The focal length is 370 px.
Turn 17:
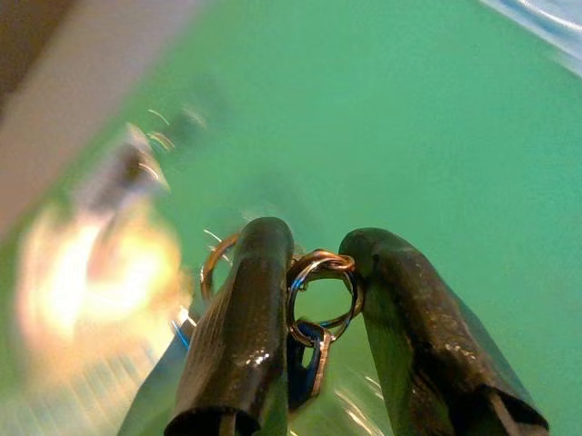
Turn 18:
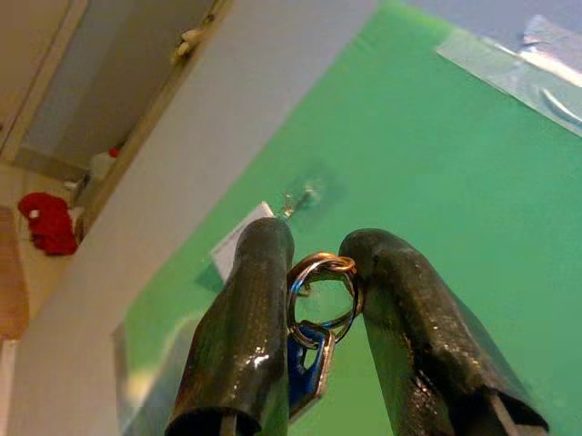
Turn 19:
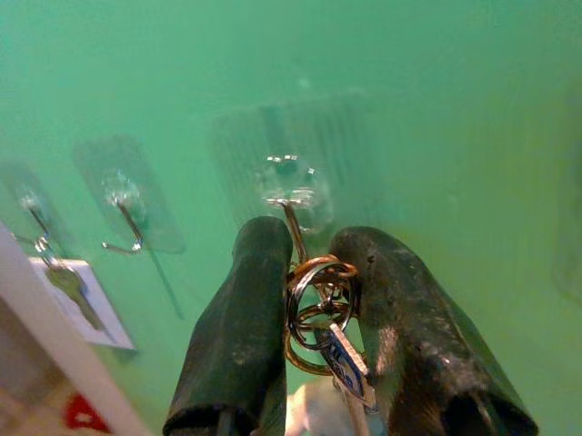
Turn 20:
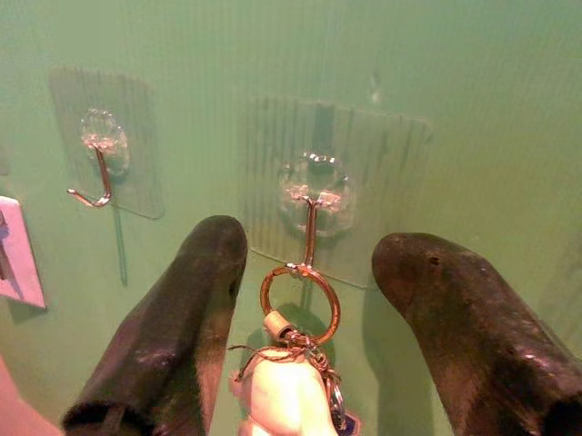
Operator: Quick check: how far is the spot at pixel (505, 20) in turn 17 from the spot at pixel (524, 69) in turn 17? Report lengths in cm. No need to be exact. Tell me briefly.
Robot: Looks like 4 centimeters.
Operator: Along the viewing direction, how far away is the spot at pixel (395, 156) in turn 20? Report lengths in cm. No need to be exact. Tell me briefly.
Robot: 10 centimeters or so.
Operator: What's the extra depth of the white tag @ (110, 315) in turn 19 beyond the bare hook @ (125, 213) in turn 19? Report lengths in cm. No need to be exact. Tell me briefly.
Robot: Roughly 8 centimeters farther from the camera.
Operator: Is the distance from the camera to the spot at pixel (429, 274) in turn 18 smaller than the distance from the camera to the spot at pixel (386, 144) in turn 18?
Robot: Yes.
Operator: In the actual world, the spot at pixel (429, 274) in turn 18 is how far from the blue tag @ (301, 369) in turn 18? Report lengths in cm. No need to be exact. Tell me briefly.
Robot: Looks like 4 centimeters.
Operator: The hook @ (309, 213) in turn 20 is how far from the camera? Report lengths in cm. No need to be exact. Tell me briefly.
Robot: Somewhere near 12 centimeters.
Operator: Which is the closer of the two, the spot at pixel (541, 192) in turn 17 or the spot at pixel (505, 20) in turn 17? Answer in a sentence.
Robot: The nearer one is the spot at pixel (541, 192) in turn 17.
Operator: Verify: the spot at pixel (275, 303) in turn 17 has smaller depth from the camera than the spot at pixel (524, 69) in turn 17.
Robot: Yes.
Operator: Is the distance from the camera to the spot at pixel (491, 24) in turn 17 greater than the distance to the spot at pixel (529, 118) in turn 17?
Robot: Yes.
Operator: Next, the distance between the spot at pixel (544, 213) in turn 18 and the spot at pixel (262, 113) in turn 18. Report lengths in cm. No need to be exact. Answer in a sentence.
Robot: They're about 32 centimeters apart.
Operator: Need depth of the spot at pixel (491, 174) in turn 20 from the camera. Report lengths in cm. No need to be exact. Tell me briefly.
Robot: Maybe 9 centimeters.
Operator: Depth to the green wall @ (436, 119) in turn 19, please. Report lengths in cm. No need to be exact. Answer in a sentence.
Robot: It's roughly 8 centimeters from the lens.
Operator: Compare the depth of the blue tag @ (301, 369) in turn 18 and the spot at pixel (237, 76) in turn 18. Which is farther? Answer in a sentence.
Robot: The spot at pixel (237, 76) in turn 18 is the more distant one.
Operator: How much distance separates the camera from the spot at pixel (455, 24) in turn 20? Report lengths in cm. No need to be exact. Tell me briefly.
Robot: Roughly 8 centimeters.
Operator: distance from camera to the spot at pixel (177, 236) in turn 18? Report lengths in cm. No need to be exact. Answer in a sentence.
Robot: It's roughly 49 centimeters from the lens.
